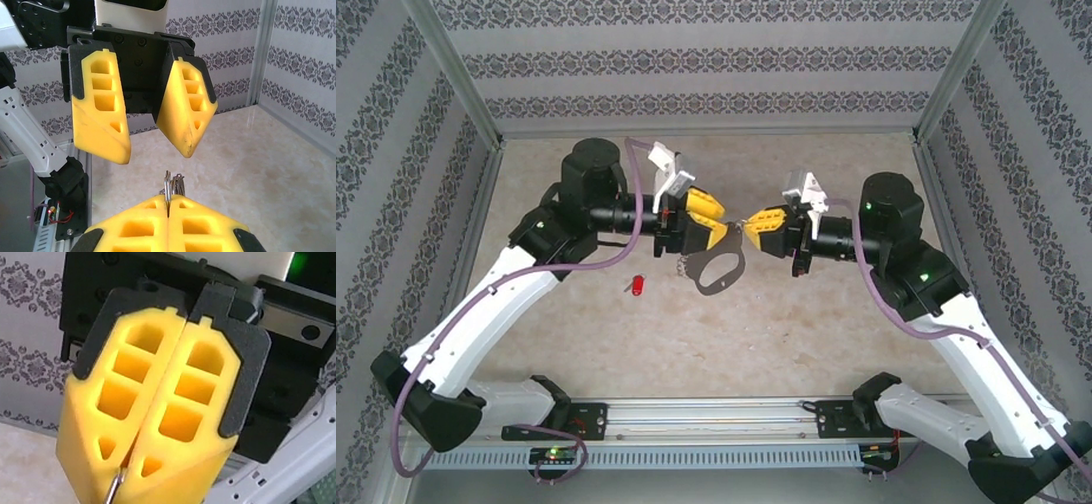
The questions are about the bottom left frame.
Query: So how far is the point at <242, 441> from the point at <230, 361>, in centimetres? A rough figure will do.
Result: roughly 6 cm
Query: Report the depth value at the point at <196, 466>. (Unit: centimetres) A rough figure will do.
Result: roughly 12 cm
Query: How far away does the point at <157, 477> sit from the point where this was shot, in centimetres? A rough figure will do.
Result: roughly 12 cm
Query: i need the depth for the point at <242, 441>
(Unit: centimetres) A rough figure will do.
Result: roughly 19 cm
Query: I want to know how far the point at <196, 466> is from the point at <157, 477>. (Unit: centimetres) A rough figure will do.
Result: roughly 1 cm
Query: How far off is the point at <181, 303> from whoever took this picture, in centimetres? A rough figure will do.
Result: roughly 15 cm
